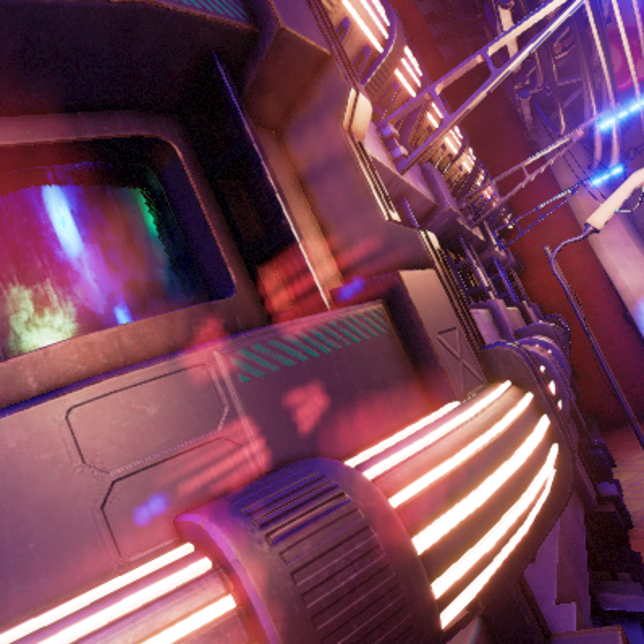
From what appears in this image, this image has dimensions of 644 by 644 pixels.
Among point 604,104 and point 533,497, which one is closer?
point 533,497

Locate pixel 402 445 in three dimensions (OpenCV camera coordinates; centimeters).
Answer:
(31, 51, 209)

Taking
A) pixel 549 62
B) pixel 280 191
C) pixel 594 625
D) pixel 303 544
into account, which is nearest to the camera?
pixel 303 544

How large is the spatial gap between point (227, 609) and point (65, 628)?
43 cm

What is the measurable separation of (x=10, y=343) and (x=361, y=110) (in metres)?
2.60

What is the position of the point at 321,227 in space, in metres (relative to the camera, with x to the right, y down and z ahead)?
(-0.03, -0.61, 3.58)

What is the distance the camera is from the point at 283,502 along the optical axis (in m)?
1.53

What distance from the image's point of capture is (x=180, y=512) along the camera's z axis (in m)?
1.76

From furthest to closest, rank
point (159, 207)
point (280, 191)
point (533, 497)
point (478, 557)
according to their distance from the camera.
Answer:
point (159, 207)
point (280, 191)
point (533, 497)
point (478, 557)

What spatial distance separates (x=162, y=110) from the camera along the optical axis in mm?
3092

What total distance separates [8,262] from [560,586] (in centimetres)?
451

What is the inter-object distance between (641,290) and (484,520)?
16323 mm

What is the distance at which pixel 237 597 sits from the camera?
134cm

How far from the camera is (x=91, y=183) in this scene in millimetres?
2862

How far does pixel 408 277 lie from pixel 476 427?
2.98 ft

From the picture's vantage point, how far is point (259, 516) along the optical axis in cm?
146

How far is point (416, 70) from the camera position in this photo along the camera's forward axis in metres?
8.19

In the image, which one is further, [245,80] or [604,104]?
[604,104]

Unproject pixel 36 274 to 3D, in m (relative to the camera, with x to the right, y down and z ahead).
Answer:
(-1.46, -0.24, 2.53)

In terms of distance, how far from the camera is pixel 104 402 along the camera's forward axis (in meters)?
1.78

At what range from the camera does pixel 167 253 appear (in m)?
2.99

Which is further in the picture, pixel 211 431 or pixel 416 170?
pixel 416 170

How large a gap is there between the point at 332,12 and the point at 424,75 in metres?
2.94
